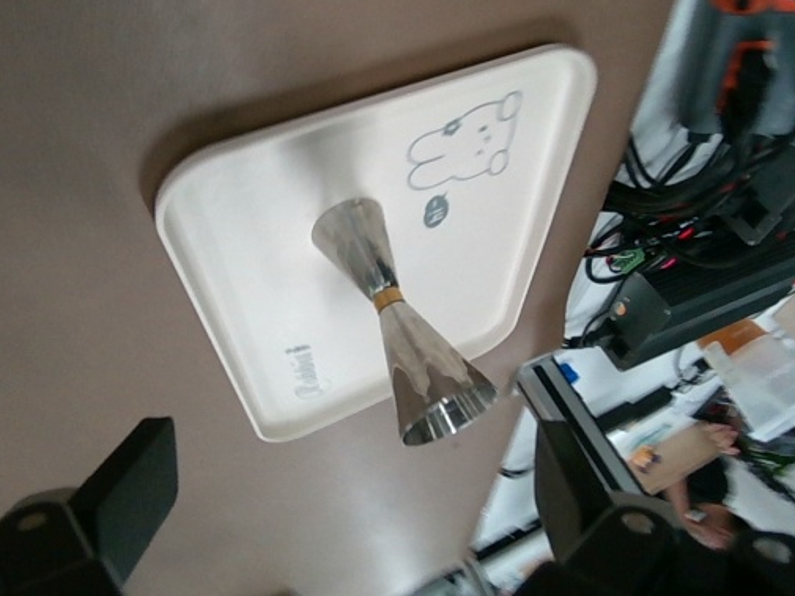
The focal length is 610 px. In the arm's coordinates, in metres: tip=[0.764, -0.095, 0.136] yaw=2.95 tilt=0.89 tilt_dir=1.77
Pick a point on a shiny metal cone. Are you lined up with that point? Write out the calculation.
Shiny metal cone: pixel (440, 390)
Going straight down, the gripper lands at: (216, 142)
Error right in the picture ≈ 0.044 m
Error up in the picture ≈ -0.061 m
Picture right, in the arm's axes = (cos(yaw), sin(yaw)) = (cos(2.95), sin(2.95)) = (-0.982, 0.190)
Picture up, in the arm's axes = (-sin(yaw), cos(yaw)) = (-0.190, -0.982)
Move = error right * picture right + error up * picture up = 0.044 * (-0.982, 0.190) + (-0.061) * (-0.190, -0.982) = (-0.032, 0.068) m
New position = tip + move = (0.764, -0.095) + (-0.032, 0.068) = (0.732, -0.027) m
Length of the move = sqrt((-0.032)^2 + 0.068^2) = 0.075 m
Lined up (within 0.02 m)? 0.075 >= 0.02, so no
